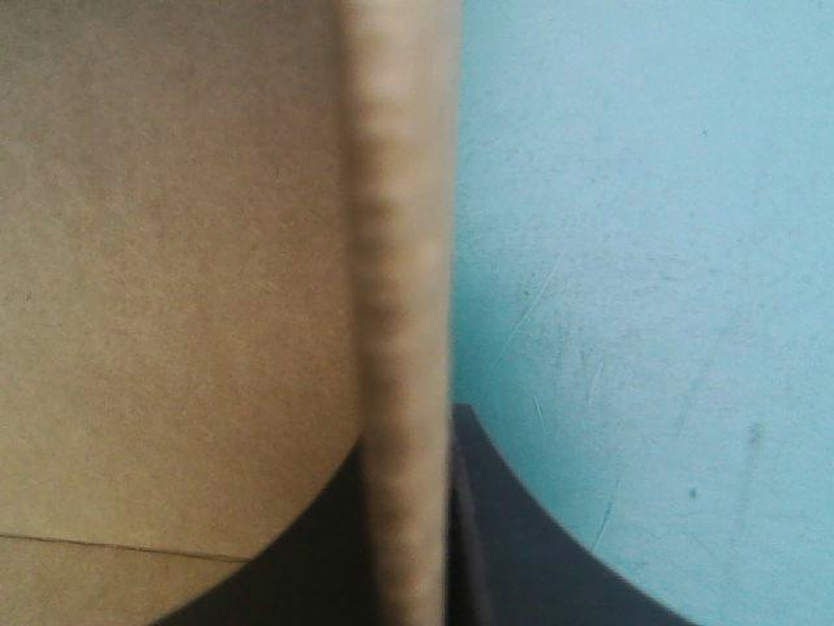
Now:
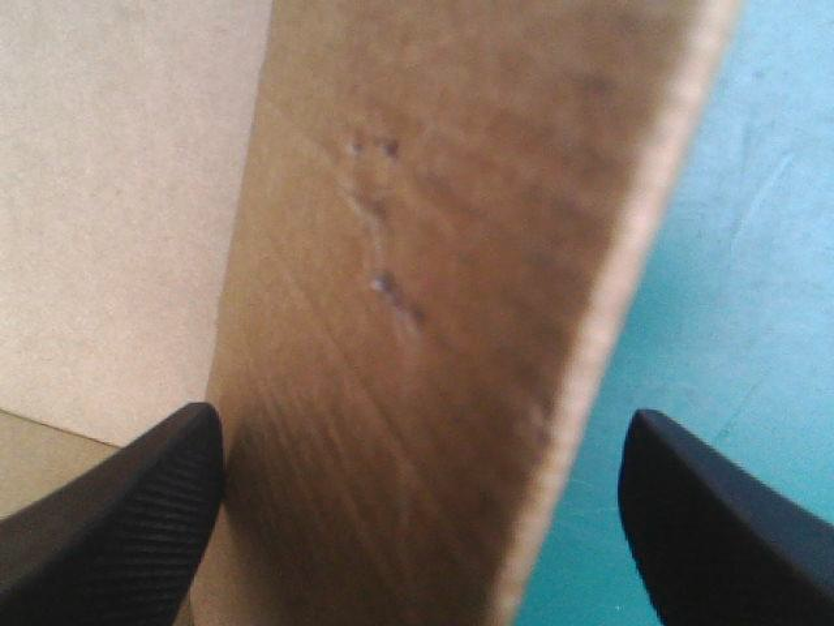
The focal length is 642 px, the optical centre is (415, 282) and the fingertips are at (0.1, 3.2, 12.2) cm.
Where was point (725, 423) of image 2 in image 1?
[609, 498]
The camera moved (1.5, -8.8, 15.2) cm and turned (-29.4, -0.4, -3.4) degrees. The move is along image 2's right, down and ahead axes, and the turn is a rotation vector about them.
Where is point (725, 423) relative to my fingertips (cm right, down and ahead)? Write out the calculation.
In image 1: (609, 498)
Lens distortion: small
Corrected for the turn = (609, 498) rotated by (29.4, 0.4, 3.4) degrees = (603, 171)
Parallax in y = 171 - 423 = -252 px
Pixels from centre = 171 - 282 = -111 px
Depth = (focal length × move down - pixels from centre × move ahead) / parallax = (642 × (-8.8) - (-111) × 15.2) / (-252) = (-5649.6 - (-1687.2)) / (-252) = -3962.4 / (-252) = 15.7 cm
Right of the camera = (x - centre x) × depth / focal length = (725 - 415) × 15.7 / 642 = 7.6 cm
Down from the camera = (y - centre y) × depth / focal length = (423 - 282) × 15.7 / 642 = 3.4 cm
From the fingertips = (right, down, depth) - fingertips = (7.6, 3.4, 15.7) - (0.1, 3.2, 12.2) = (7.5, 0.2, 3.5) cm
Is that point where the fingertips would close? no
